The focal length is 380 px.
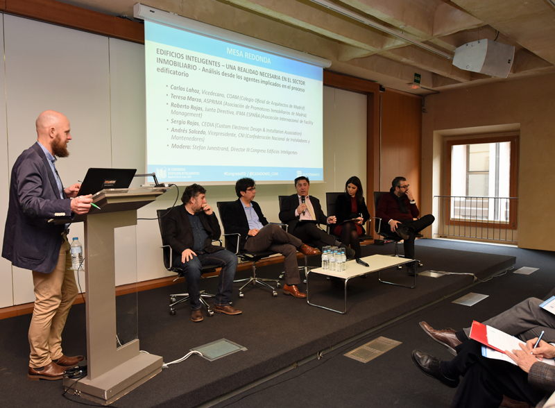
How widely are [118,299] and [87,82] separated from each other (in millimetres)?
2538

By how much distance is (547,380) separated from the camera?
54.8 inches

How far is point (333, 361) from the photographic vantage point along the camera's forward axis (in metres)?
2.57

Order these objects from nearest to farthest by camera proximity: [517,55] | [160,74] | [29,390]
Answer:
[29,390]
[160,74]
[517,55]

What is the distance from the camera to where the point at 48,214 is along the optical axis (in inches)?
72.5

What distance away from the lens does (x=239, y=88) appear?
4477 millimetres

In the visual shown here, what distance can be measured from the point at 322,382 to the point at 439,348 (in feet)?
3.25

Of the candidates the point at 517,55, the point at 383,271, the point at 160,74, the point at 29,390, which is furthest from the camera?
the point at 517,55

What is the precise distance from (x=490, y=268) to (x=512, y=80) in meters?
3.95

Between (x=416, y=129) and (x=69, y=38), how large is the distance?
664cm

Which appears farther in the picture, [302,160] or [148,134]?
[302,160]

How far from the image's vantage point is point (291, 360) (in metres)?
2.46

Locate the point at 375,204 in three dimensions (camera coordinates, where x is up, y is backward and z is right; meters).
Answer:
(0.00, -5.20, 1.33)

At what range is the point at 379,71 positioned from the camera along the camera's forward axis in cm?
626

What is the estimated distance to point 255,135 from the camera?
183 inches

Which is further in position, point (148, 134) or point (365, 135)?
point (365, 135)

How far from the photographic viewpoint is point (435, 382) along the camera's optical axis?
7.47 feet

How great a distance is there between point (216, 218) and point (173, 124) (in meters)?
1.18

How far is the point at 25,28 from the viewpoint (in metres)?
3.31

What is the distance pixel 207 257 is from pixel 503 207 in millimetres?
6634

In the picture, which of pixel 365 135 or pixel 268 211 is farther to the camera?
pixel 365 135

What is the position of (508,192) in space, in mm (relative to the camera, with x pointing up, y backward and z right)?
(223, -7477, 4514)

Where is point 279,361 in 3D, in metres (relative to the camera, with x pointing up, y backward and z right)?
(-0.98, -2.39, 0.02)
